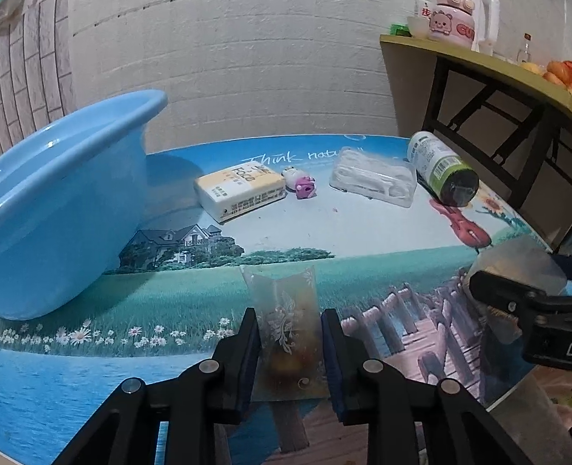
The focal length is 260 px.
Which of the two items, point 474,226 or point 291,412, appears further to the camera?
point 474,226

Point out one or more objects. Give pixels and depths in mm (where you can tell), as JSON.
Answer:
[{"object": "blue basin", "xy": [49, 200]}, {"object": "translucent patterned sachet", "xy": [286, 311], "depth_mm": 112}]

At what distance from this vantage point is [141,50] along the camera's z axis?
1.627ft

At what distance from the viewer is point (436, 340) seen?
4.73 inches

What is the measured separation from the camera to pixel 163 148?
0.712m

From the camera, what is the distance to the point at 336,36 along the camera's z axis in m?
0.574

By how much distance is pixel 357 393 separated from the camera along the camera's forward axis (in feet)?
0.218

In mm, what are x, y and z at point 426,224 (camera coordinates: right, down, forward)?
(121, -9, 202)

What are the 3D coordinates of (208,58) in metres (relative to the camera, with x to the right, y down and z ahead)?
(-0.207, -0.469, 0.567)

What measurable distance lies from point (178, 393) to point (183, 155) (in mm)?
294

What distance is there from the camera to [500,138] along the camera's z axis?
545 millimetres

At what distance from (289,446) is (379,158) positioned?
25.5 cm

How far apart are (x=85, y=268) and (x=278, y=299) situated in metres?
0.119

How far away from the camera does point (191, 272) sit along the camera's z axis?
15.7 cm

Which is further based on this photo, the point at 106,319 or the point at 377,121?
the point at 377,121

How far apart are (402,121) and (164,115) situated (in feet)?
2.498

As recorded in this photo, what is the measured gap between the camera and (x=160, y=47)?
509mm

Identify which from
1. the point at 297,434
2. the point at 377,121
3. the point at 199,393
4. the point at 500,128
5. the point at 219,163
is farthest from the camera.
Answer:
the point at 377,121
